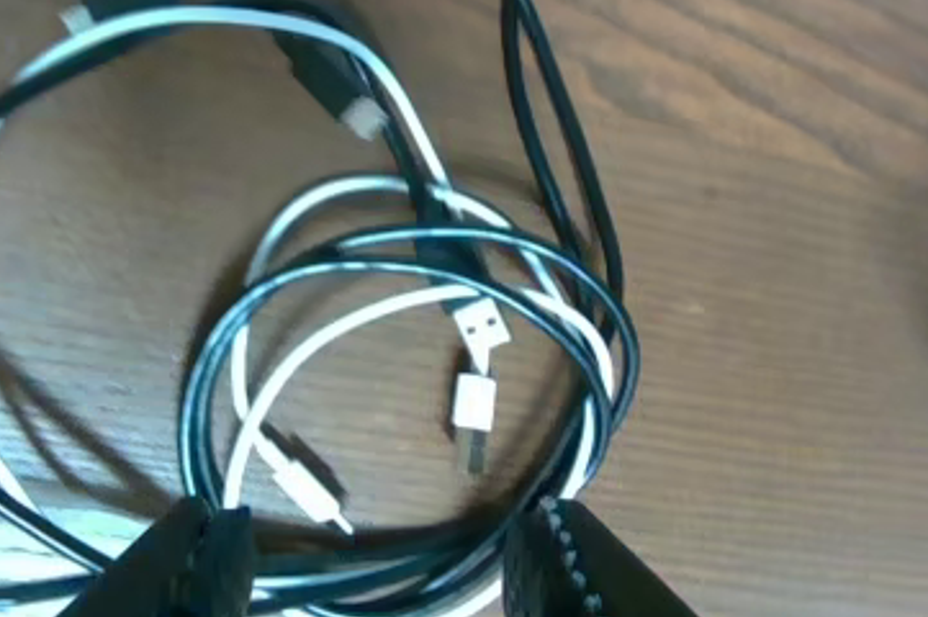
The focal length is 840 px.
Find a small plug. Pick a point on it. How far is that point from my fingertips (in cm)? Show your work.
Where the fingertips would meet: pixel (373, 548), depth ~ 9.5 cm
Small plug: pixel (474, 384), depth ~ 23.3 cm
Ahead = object depth - fingertip depth = 23.3 - 9.5 = 13.8 cm
Right of the fingertips ~ 2.7 cm
Down from the fingertips ~ 0.3 cm
Total distance = sqrt(ahead**2 + right**2 + down**2) = sqrt(13.8**2 + 2.7**2 + 0.3**2) = 14.1 cm
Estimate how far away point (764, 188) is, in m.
0.264
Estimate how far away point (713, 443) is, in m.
0.260
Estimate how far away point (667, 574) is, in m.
0.256
